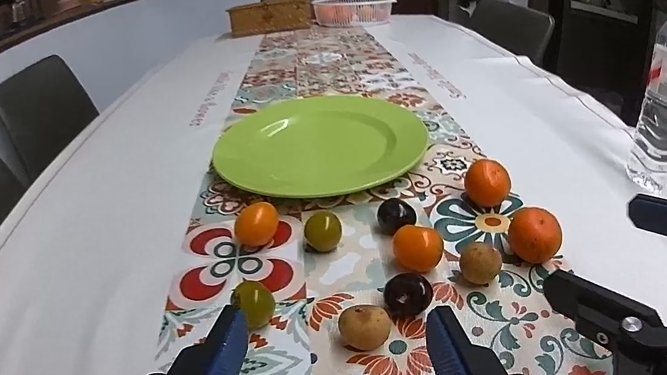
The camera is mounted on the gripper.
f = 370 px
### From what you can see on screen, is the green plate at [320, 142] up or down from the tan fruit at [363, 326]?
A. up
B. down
A.

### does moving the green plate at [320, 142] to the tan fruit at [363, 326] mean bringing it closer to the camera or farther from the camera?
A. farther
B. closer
B.

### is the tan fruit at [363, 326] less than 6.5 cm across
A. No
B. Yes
B.

